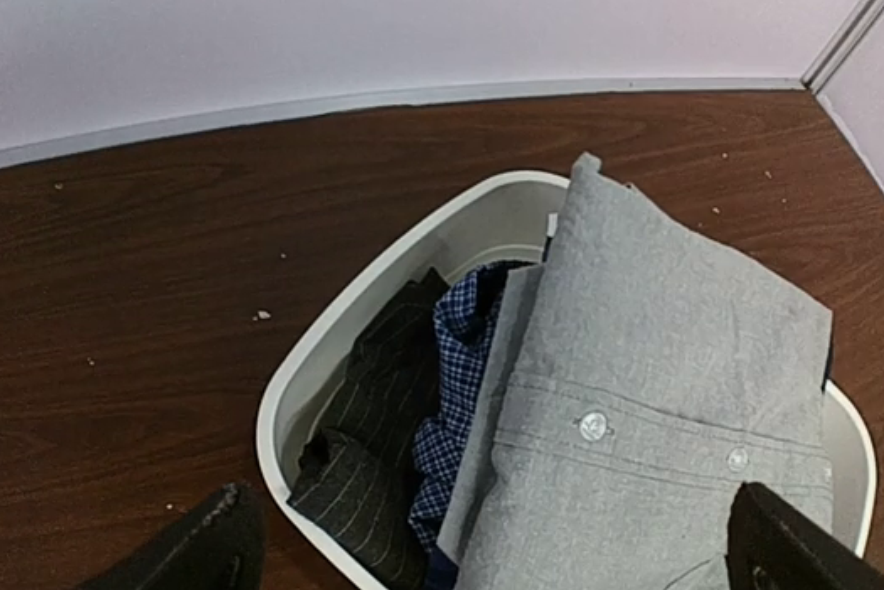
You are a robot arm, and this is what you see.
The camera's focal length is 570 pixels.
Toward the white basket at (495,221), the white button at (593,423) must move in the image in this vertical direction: up.
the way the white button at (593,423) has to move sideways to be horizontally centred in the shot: left.
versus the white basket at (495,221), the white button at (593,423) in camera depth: closer
